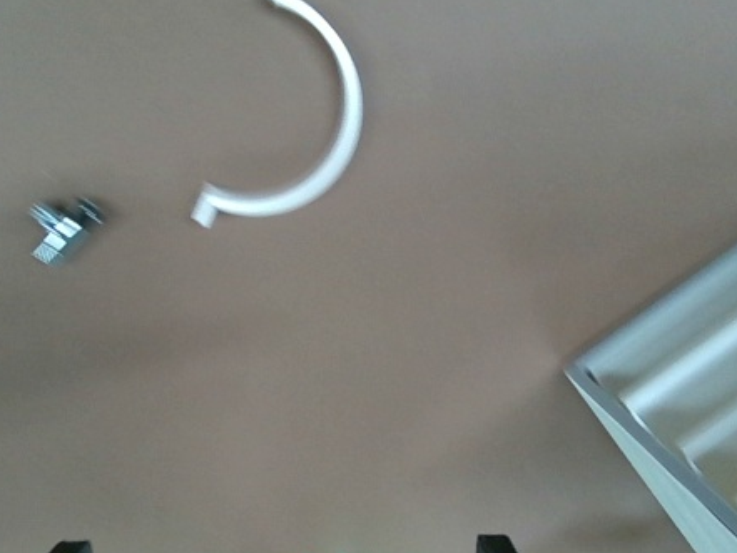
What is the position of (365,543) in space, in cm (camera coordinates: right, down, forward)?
(-0.3, 27.3, 64.9)

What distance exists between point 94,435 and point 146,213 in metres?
0.21

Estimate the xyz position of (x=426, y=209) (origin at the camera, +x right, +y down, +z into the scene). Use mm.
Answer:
(48, -55, 542)

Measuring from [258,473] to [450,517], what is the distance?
20.5 centimetres

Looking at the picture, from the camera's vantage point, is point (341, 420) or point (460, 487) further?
point (460, 487)

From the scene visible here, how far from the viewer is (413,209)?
54.0cm

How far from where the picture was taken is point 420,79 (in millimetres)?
505

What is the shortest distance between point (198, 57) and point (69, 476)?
1.261 feet

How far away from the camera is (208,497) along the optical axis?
0.60 m

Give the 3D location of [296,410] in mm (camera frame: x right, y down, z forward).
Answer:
(-66, 122, 583)

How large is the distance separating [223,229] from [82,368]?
17.2 cm

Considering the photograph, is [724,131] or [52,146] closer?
[52,146]

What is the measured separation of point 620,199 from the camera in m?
0.57

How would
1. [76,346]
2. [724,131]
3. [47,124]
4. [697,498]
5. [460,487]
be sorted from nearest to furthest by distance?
[697,498] < [47,124] < [76,346] < [724,131] < [460,487]

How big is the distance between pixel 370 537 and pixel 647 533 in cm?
31.1

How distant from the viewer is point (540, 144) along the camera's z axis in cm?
54.0

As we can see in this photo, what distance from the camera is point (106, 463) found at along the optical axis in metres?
0.57

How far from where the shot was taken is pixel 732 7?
530 mm

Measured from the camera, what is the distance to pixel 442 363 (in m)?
0.59

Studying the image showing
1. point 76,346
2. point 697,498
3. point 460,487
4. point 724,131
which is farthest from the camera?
point 460,487

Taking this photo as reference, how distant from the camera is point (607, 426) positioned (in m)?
0.62

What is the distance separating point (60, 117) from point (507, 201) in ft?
1.17

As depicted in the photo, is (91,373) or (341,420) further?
(341,420)
